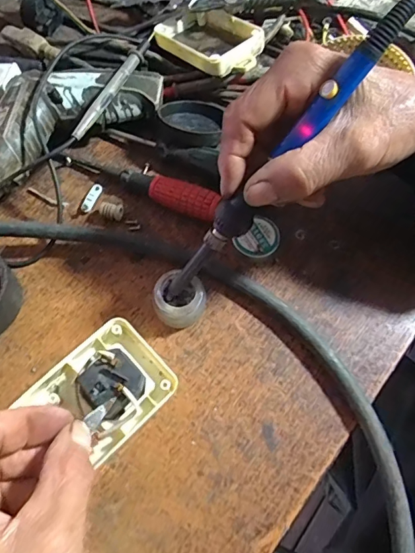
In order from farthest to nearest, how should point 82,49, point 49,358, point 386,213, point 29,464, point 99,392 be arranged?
point 82,49 → point 386,213 → point 49,358 → point 99,392 → point 29,464

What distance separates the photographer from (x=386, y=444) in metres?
0.264

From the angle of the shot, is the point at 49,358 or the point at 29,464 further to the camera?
the point at 49,358

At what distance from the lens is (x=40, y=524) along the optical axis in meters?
0.187

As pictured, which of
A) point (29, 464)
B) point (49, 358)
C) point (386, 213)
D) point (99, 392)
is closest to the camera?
point (29, 464)

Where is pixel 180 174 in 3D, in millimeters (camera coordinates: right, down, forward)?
(-22, -83, 355)

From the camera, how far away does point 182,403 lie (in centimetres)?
27.9

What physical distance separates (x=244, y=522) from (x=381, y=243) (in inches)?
7.96

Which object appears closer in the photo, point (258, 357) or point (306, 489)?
point (306, 489)

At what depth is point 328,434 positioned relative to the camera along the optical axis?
0.904 feet

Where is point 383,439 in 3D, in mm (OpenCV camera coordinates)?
(100, 91, 266)

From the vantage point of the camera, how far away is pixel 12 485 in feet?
0.754

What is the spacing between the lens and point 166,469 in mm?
265

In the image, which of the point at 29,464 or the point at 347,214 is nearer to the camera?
the point at 29,464

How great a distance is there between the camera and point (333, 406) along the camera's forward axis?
0.922 feet

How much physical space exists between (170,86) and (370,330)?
253 mm

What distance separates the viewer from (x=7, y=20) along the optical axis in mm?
406

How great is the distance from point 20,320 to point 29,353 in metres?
0.024

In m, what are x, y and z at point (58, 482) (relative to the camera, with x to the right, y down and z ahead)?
(-0.065, 0.089, 0.203)

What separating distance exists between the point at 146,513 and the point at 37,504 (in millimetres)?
80

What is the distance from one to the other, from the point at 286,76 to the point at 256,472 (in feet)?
0.716

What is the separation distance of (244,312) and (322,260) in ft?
0.229

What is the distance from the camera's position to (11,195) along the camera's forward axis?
335 millimetres
